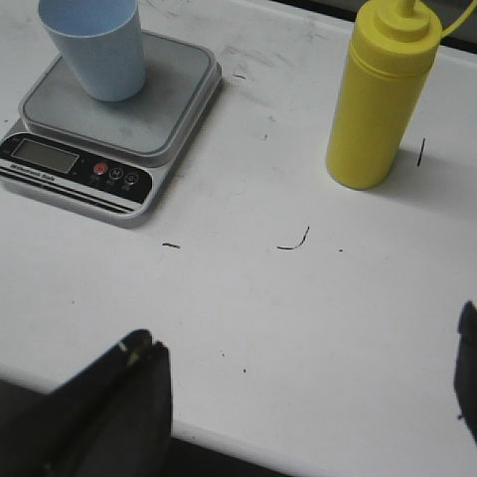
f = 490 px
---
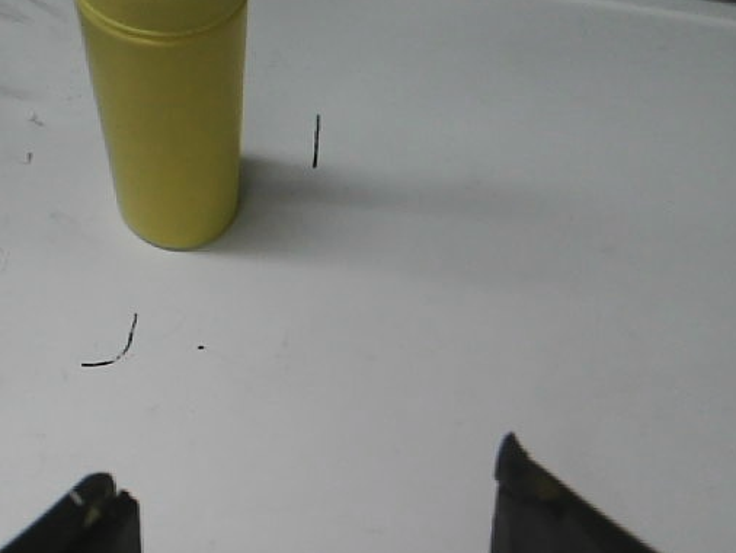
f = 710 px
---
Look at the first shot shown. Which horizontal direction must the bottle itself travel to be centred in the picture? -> left
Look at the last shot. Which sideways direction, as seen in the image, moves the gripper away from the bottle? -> right
